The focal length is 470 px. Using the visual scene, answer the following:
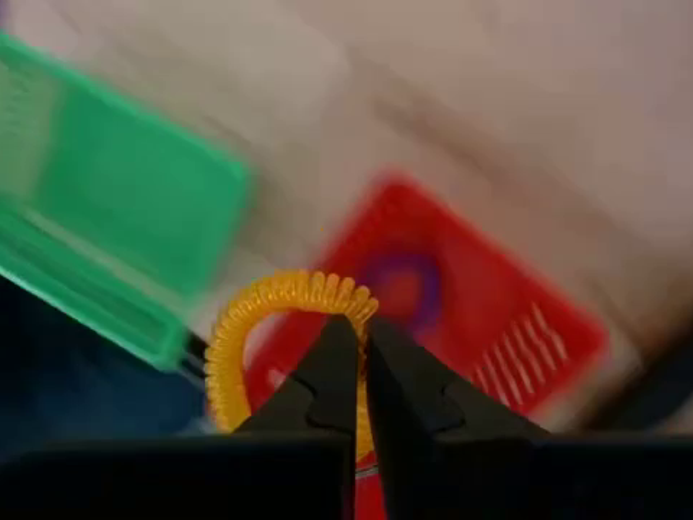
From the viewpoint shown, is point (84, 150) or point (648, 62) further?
point (84, 150)

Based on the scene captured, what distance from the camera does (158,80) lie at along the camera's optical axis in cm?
24.9

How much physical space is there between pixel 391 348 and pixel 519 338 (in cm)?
17.4

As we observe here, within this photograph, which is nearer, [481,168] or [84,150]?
[481,168]

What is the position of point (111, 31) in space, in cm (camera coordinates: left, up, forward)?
(12.8, 12.5, 24.6)

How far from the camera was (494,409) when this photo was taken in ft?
0.218

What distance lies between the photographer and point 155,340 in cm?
23.9

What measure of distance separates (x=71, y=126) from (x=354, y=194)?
0.560 feet

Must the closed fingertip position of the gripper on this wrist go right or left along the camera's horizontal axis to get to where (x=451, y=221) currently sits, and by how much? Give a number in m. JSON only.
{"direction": "right", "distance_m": 0.049}

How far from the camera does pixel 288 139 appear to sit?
24.6cm

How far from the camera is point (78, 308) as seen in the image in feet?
0.765

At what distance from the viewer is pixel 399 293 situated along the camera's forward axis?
25.6 cm

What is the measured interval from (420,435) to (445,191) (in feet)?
0.623

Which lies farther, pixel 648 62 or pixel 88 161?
pixel 88 161

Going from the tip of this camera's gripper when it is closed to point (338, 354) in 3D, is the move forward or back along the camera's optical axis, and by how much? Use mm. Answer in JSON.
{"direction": "back", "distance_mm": 28}

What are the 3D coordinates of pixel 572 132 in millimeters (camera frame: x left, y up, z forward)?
(-111, 63, 236)

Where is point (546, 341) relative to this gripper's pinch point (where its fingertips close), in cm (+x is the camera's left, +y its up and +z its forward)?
(-8.8, -2.0, 11.2)

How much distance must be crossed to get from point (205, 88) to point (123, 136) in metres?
0.058

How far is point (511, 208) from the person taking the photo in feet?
0.785

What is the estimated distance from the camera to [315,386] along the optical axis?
7.0 centimetres

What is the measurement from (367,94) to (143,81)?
12.3cm

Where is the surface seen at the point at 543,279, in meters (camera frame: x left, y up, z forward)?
(-0.100, -0.010, 0.246)

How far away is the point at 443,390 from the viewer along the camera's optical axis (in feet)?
0.232

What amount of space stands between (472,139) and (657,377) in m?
0.147

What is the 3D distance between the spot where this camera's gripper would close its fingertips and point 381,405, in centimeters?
2.6
